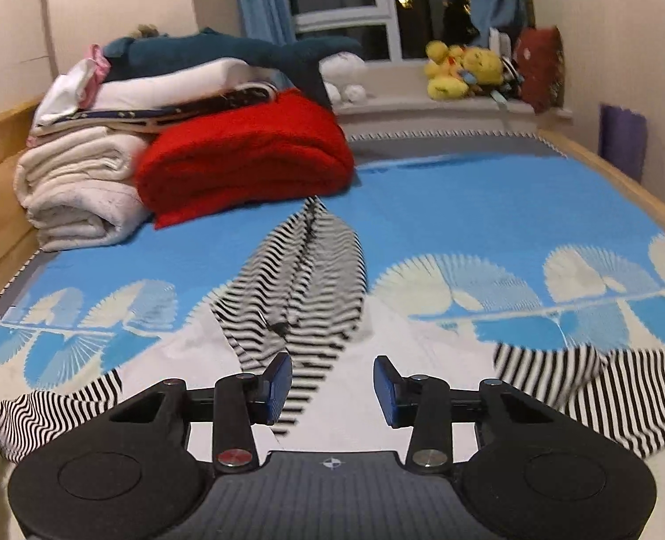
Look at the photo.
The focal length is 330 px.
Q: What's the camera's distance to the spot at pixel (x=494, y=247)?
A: 55.2 cm from the camera.
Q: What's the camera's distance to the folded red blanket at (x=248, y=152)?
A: 71.1 cm from the camera.
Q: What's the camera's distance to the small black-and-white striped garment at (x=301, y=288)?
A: 52.1 cm from the camera.
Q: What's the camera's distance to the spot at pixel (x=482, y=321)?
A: 42.2 cm from the camera.
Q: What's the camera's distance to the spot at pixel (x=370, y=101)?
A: 112.4 cm from the camera.
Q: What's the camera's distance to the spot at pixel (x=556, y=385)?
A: 29.4 cm from the camera.
